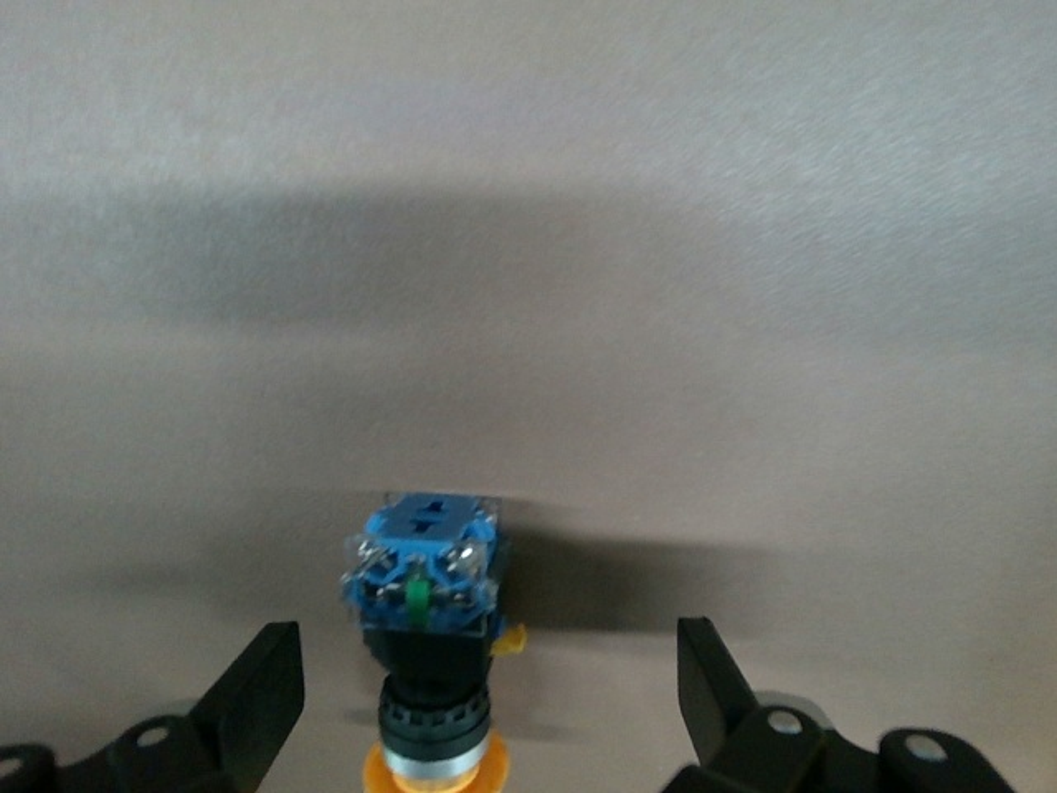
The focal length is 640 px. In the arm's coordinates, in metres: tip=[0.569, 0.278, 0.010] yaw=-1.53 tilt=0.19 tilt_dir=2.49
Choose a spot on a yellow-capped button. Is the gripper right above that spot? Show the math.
Yellow-capped button: pixel (423, 579)
Spot straight below the gripper: (490, 631)
Gap right in the picture ≈ -0.012 m
Gap up in the picture ≈ 0.024 m
Picture right, in the arm's axes = (cos(yaw), sin(yaw)) = (cos(-1.53), sin(-1.53)) = (0.041, -0.999)
Picture up, in the arm's axes = (-sin(yaw), cos(yaw)) = (0.999, 0.041)
Move = gap right * picture right + gap up * picture up = -0.012 * (0.041, -0.999) + 0.024 * (0.999, 0.041) = (0.023, 0.013) m
New position = tip + move = (0.569, 0.278) + (0.023, 0.013) = (0.592, 0.291) m
Length of the move = sqrt(0.023^2 + 0.013^2) = 0.026 m
Lined up (within 0.02 m)? 0.026 >= 0.02, so no
